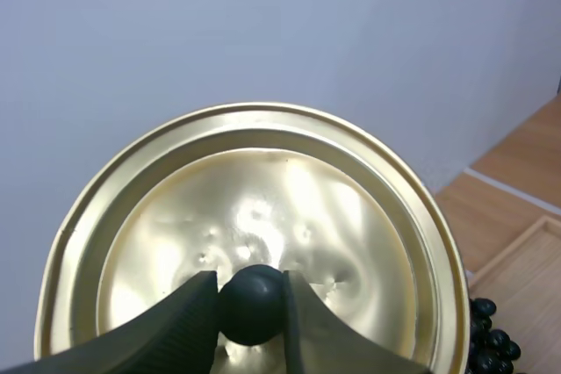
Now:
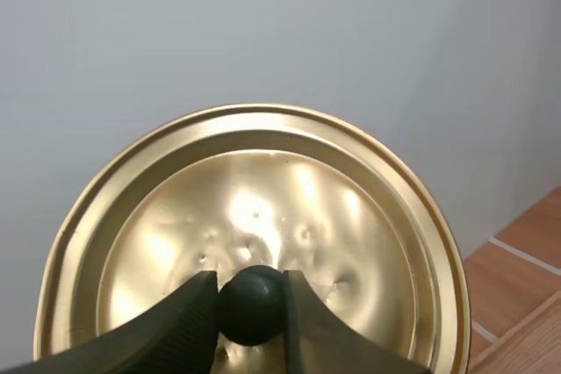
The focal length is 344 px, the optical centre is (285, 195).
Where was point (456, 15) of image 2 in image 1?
out of view
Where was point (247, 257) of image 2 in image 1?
moved
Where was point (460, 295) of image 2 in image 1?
moved
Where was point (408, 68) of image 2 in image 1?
out of view
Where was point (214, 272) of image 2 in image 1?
moved
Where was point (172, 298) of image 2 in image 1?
on the gripper
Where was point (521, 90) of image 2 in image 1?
out of view
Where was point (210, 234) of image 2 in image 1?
moved
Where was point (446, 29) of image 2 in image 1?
out of view
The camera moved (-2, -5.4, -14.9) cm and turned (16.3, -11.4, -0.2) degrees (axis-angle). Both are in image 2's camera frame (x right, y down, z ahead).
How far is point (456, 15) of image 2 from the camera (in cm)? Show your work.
Match in image 1: out of view, so can't triangulate
Estimated depth ≈ 43.3 cm
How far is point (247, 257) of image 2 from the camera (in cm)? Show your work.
Match in image 1: it moved, so can't triangulate
Estimated depth ≈ 14.5 cm
